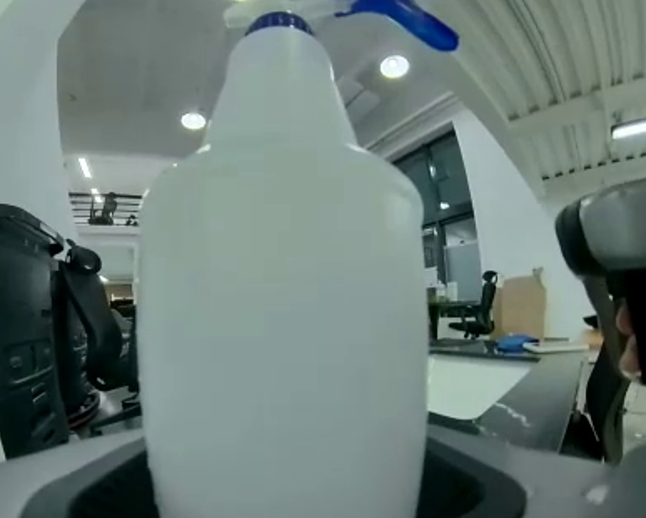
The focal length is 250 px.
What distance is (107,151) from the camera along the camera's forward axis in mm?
4603

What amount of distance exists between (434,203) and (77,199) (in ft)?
25.115

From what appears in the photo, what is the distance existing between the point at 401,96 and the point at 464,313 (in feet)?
14.968

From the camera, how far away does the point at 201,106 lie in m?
4.718

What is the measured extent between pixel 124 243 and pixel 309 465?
18.853 ft

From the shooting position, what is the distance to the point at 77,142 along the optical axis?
13.437 ft

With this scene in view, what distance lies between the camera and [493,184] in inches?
158.73

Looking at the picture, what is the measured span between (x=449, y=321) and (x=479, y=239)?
1.693m

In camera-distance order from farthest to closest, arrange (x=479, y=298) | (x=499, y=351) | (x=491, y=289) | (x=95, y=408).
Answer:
(x=479, y=298) → (x=491, y=289) → (x=95, y=408) → (x=499, y=351)

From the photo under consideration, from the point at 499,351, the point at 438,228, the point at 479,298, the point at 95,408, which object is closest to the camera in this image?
the point at 499,351

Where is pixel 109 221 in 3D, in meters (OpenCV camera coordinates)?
(-4.524, -1.014, 4.379)

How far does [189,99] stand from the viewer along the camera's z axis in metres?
4.481

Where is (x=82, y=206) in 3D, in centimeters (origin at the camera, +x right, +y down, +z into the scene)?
(-508.2, -140.5, 409.7)

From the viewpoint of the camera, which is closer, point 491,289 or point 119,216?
point 491,289

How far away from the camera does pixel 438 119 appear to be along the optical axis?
190.04 inches

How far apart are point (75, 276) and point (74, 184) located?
6872 millimetres

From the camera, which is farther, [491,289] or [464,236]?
[464,236]

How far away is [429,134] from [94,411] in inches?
253.45

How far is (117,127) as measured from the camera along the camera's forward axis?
14.257 ft

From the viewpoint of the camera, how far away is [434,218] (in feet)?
17.075

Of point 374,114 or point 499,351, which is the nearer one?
point 499,351

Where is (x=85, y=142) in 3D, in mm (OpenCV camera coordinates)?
(-5204, -2966, 4206)

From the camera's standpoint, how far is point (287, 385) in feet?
0.176
